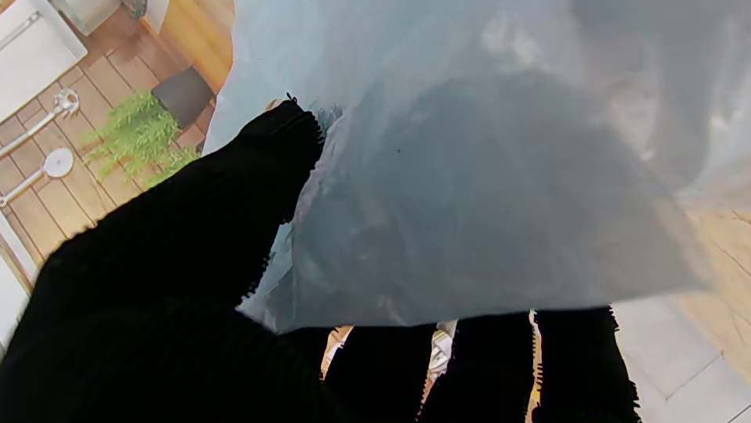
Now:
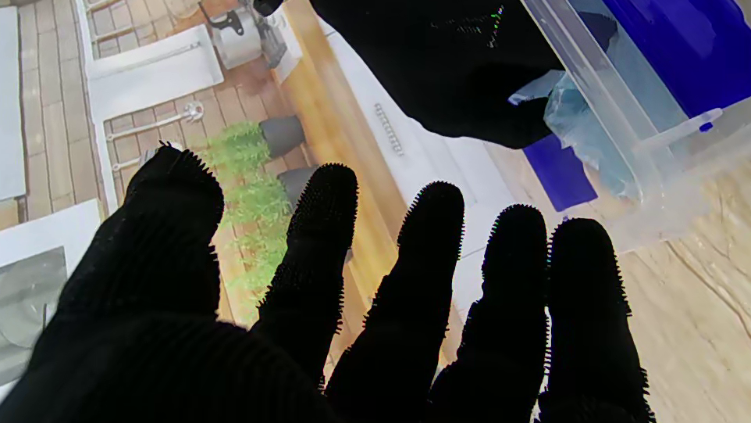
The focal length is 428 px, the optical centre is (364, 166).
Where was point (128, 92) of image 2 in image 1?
out of view
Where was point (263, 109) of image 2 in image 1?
[149, 73]
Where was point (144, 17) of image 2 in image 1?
out of view
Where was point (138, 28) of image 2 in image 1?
out of view
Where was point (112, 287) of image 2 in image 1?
on the gripper
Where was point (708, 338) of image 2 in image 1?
out of view
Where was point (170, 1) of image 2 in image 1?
out of view
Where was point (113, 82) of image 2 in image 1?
out of view
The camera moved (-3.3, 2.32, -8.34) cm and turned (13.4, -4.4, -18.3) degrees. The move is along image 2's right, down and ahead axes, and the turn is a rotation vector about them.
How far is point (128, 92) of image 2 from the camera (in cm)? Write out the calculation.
Match in image 1: out of view, so can't triangulate
Depth by eye: about 58.2 cm
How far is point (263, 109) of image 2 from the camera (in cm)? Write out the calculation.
Match in image 1: (149, 73)
Lens distortion: small
With the camera's turn undone = (149, 73) rotated by (-13.4, 4.4, 18.3) degrees = (217, 121)
Parallax in x = 217 - 263 = -46 px
Pixels from centre = 217 - 364 = -147 px
Depth = (focal length * move right - pixels from centre * move ahead) / parallax = (428 * (-3.3) - (-147) * (-8.34)) / (-46) = (-1412.4 - 1225.98) / (-46) = -2638.38 / (-46) = 57.4 cm
